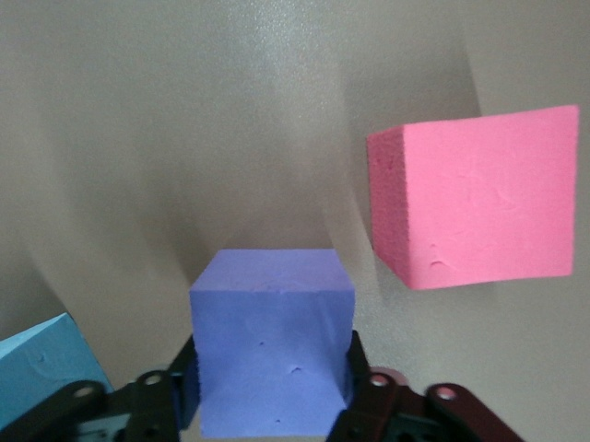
**Question:** What's the range from the camera to the surface at (142, 214)? Use a full sentence.
**Answer:** The distance between the lens and the surface at (142, 214) is 18.2 cm.

**Question:** How far into the scene is the light blue cube seen at (37, 369), counting from the camera? Use a full sentence.
**Answer:** The depth of the light blue cube seen at (37, 369) is 15.9 cm.

**Question:** What distance is the purple block seen at (271, 340) from the camera at? Use a full sentence.
**Answer:** Measured from the camera, the purple block seen at (271, 340) is 13.1 cm away.

**Question:** Say how far the purple block seen at (271, 340) is from the light blue cube seen at (37, 369). Use a full sentence.
**Answer:** distance from the purple block seen at (271, 340) to the light blue cube seen at (37, 369) is roughly 11.4 cm

